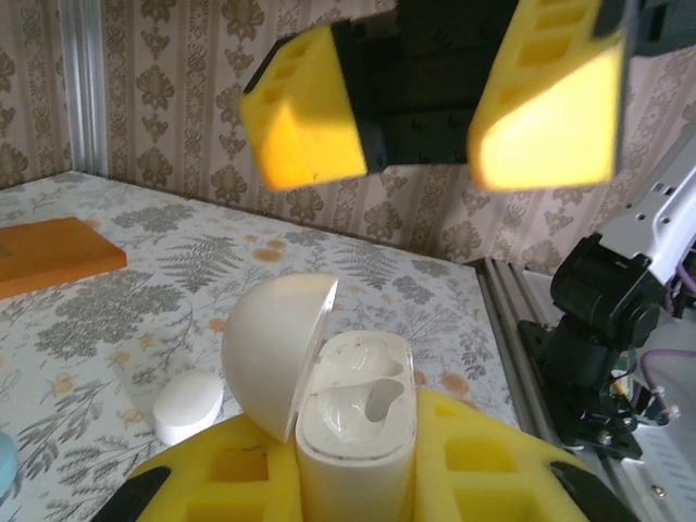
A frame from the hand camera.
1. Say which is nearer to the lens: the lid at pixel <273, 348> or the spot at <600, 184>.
lid at pixel <273, 348>
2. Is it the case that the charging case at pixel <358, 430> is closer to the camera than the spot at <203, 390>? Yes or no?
yes
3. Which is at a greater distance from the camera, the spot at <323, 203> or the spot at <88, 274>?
spot at <323, 203>
